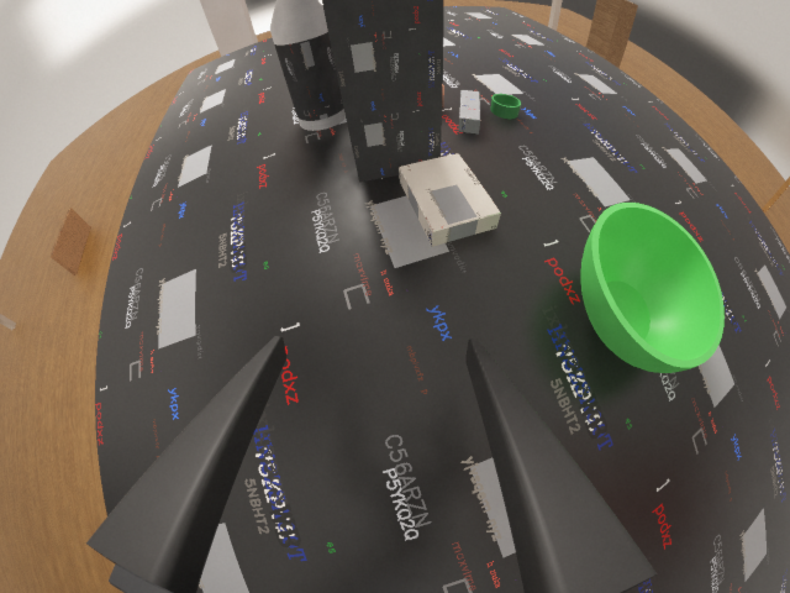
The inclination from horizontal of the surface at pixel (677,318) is 55°.
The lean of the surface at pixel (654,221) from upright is 5°.
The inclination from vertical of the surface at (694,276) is 12°.
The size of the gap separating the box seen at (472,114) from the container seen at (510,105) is 1.6 centimetres.
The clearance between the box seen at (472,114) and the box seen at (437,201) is 6.8 centimetres.
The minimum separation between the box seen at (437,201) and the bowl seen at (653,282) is 7.3 centimetres.
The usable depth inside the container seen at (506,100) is 1.4 centimetres.
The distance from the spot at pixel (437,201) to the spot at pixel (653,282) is 20.2 centimetres.
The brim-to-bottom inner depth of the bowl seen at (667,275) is 6.1 centimetres.
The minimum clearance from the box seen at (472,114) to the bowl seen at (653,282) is 18.2 centimetres.
